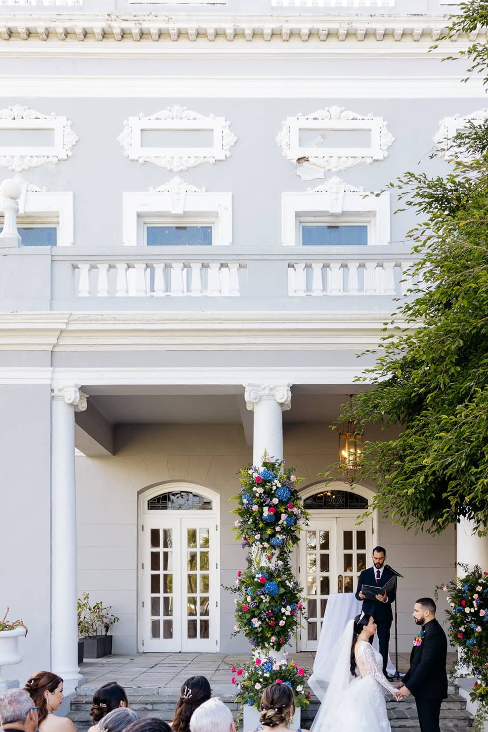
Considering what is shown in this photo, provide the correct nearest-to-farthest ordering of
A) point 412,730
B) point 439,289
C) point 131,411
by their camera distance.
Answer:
point 439,289 < point 412,730 < point 131,411

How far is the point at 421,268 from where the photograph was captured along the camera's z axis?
8674mm

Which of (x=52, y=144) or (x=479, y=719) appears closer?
(x=479, y=719)

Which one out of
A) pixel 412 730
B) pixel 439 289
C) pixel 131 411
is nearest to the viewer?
pixel 439 289

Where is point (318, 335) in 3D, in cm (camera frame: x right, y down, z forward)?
(89, -36, 1078)

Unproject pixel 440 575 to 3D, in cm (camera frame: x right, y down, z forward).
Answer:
(327, 349, 1460)

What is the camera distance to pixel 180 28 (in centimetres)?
1466

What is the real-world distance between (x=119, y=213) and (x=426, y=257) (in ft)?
24.3

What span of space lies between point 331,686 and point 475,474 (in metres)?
3.18

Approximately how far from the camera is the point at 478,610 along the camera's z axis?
377 inches

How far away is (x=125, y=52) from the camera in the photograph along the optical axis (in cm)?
1483

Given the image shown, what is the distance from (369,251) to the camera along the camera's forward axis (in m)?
10.9

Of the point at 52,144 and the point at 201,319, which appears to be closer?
the point at 201,319

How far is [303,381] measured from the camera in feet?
35.5

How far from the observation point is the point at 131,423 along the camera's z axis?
15286 mm

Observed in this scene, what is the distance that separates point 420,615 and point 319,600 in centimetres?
684

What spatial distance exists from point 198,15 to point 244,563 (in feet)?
29.2

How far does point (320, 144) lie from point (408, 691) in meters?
9.53

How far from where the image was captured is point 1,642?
9.47 metres

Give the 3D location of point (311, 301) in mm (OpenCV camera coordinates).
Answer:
(817, -777, 10902)

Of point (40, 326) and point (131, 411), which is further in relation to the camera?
point (131, 411)

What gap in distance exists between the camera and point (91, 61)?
586 inches

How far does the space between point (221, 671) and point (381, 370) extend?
503 cm
